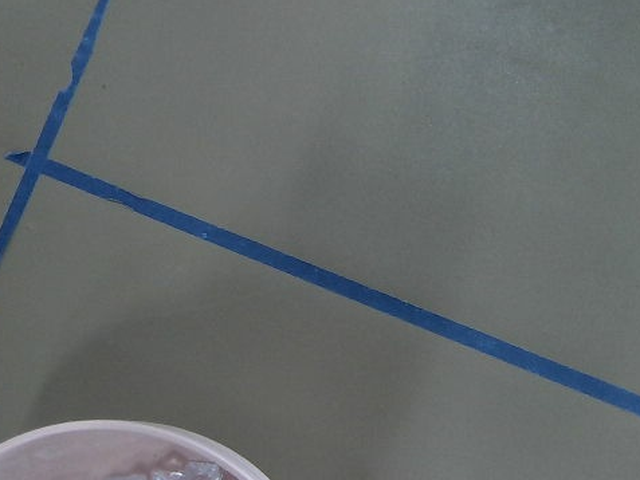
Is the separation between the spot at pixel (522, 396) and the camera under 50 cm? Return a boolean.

true

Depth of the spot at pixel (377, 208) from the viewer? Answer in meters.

0.351 m

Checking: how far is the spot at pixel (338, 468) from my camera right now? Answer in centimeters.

33.7 cm

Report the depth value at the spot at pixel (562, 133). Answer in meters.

0.344 m

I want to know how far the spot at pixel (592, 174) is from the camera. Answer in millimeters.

340 mm

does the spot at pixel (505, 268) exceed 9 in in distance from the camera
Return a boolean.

true

